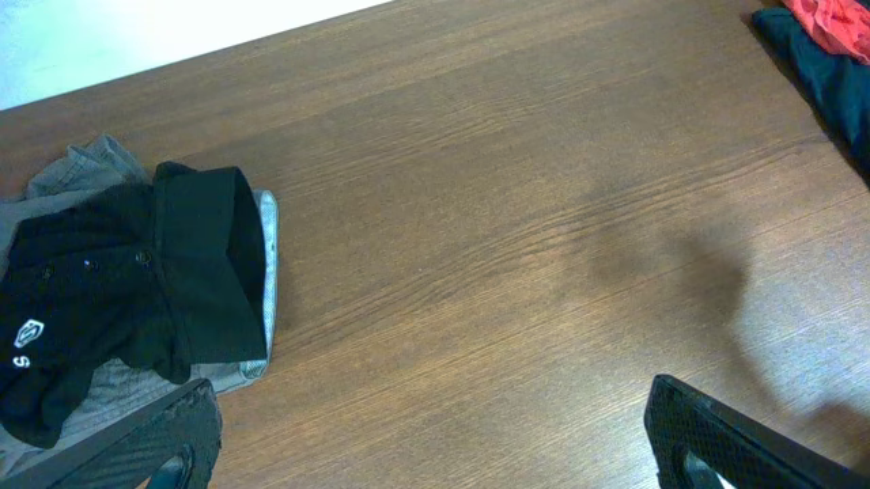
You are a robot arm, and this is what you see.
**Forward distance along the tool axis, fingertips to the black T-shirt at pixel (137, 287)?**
about 24 cm

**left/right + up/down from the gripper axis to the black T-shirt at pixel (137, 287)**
25 cm left, 12 cm down

